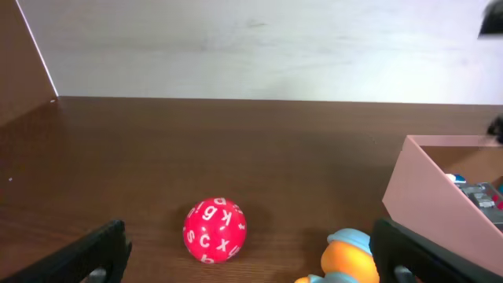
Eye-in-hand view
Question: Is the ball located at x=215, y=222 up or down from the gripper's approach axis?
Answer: Down

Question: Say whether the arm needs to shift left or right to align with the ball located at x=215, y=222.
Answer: Left

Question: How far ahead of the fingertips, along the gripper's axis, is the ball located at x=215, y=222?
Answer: 10.3 cm

